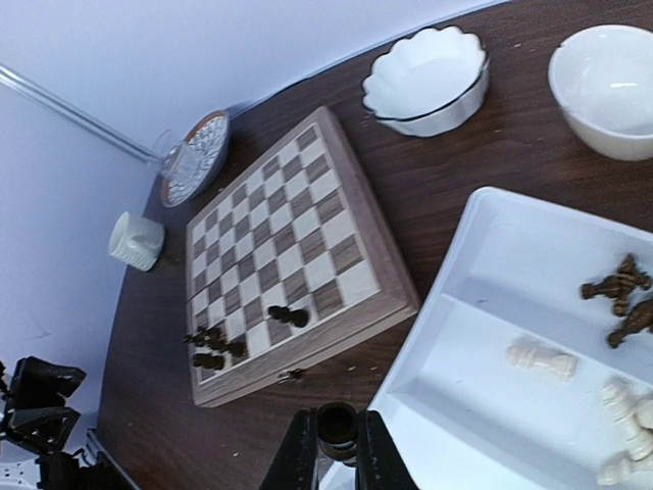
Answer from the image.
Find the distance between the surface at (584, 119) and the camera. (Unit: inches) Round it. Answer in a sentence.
Measured from the camera, the surface at (584, 119) is 7 in away.
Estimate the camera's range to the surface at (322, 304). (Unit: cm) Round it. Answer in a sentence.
Seen from the camera, the surface at (322, 304) lies at a depth of 30 cm.
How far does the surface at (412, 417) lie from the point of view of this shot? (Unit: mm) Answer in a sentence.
The range from the camera to the surface at (412, 417) is 238 mm.
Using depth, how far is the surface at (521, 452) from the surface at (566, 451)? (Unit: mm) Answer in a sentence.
From the surface at (521, 452) to the surface at (566, 451) it is 32 mm.
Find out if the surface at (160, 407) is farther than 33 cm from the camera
Yes
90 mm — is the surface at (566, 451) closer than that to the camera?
No
